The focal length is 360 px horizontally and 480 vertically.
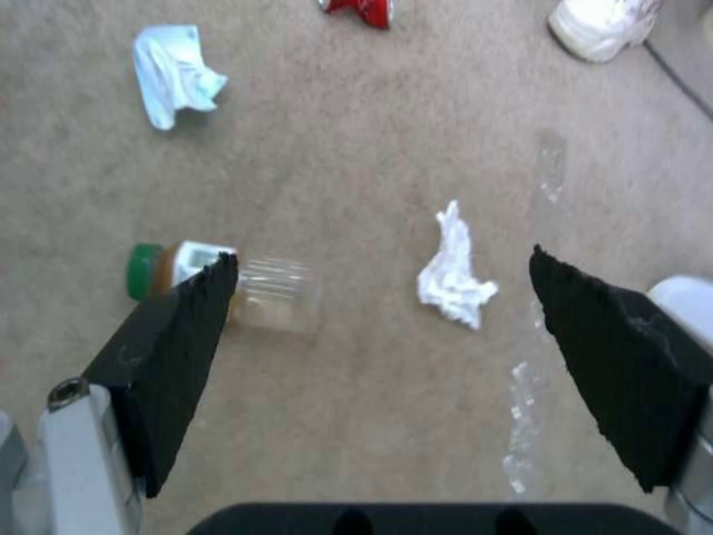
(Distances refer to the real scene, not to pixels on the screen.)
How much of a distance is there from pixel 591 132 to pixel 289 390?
576mm

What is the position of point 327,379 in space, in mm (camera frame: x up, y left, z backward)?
(-78, 28, -343)

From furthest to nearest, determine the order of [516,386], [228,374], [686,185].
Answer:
[686,185], [516,386], [228,374]

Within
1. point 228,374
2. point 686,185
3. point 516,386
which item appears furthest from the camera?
point 686,185

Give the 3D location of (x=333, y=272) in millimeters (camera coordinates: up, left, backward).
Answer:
(-3, 25, -385)

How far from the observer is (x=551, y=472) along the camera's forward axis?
36.3 centimetres

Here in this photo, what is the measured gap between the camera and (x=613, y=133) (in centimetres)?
60.6

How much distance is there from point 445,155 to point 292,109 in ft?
0.681

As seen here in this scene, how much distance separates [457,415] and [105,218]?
374mm

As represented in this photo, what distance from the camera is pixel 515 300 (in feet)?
1.410

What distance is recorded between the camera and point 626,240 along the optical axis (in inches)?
20.37

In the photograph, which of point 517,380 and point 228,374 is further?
point 517,380

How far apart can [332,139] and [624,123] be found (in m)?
0.533

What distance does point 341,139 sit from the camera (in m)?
0.454

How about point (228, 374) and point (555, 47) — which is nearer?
point (228, 374)

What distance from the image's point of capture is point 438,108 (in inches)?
20.51

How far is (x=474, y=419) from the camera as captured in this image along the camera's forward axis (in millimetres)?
364

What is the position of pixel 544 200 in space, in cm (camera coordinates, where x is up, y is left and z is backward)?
(7.2, -26.1, -50.4)

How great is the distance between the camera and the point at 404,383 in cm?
36.0

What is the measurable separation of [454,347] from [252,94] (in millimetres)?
330

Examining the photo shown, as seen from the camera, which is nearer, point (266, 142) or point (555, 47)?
point (266, 142)

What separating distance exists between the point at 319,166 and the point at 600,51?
22.65 inches

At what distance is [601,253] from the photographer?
0.495 metres
